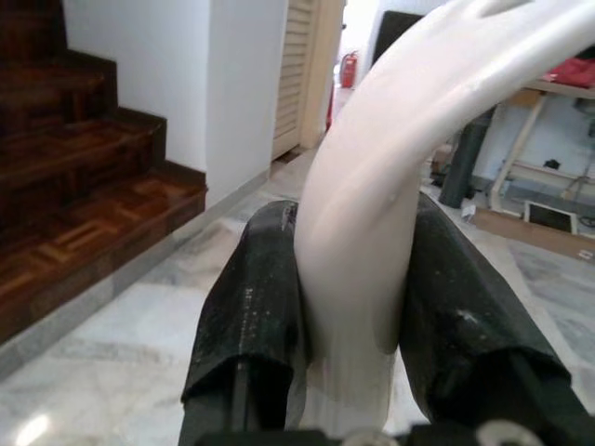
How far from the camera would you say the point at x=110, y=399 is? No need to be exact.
34 in.
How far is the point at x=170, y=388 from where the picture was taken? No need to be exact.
36 in.
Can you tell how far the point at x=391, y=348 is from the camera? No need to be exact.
3 in.
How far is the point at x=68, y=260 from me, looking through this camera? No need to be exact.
38 in.
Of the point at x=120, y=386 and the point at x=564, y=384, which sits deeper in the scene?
The point at x=120, y=386.
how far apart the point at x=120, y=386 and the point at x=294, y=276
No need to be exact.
40 in.
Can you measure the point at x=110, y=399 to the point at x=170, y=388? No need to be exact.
5 in.
